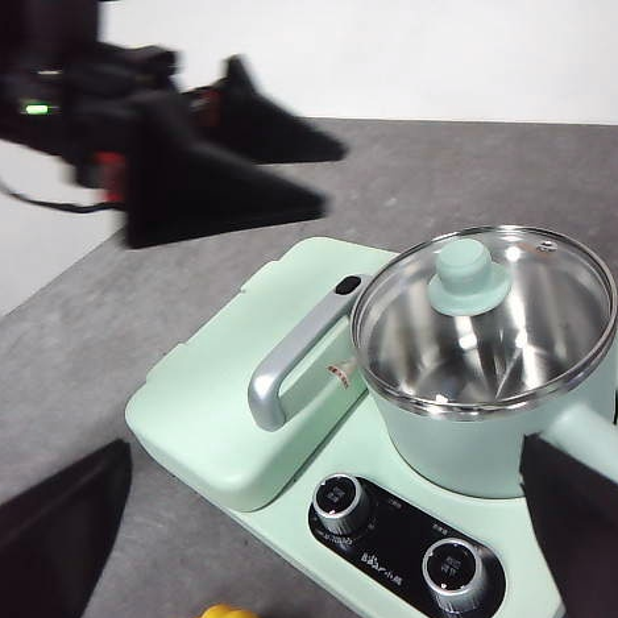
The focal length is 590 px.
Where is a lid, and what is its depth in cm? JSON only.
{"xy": [486, 319], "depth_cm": 34.7}
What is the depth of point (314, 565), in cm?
36.9
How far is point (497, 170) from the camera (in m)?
0.730
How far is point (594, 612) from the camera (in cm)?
9.5
